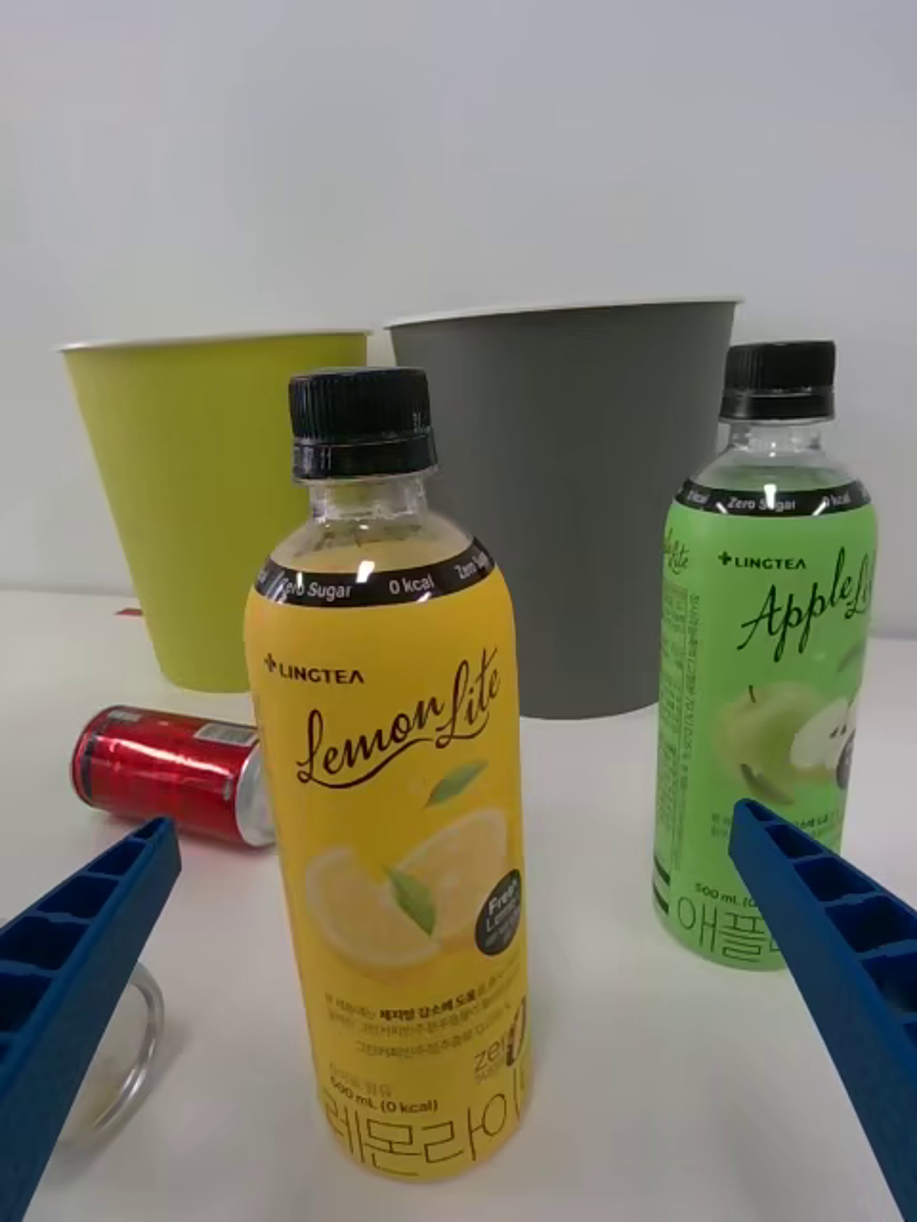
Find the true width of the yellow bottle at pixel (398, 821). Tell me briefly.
About 5.7 cm.

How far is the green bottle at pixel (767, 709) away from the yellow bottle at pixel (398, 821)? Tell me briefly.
Roughly 12.5 cm.

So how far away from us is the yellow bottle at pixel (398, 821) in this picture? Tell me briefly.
Its depth is about 15.9 cm.

